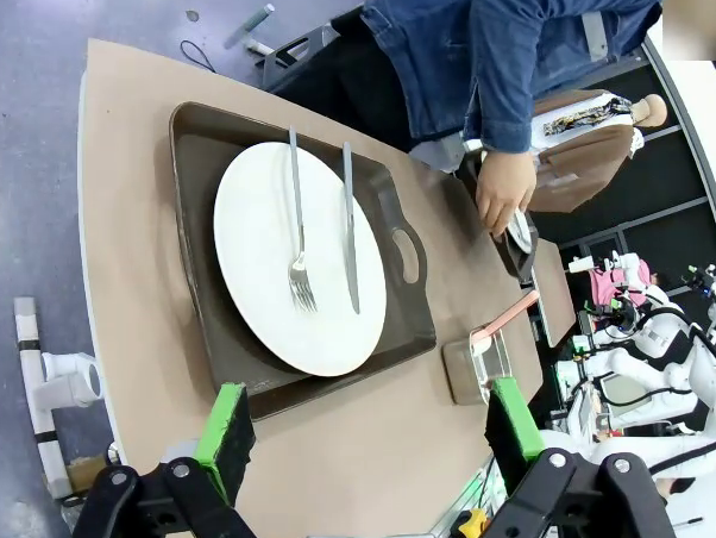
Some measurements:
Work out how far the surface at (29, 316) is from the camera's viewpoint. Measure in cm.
Around 88.5 cm.
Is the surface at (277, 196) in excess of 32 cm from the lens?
yes
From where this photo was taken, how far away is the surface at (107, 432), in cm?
I'd say 97.6 cm.
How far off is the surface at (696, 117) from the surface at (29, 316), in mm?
roughly 4919 mm
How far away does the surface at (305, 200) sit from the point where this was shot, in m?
0.474 m or so.
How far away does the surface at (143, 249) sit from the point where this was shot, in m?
Approximately 0.316 m.
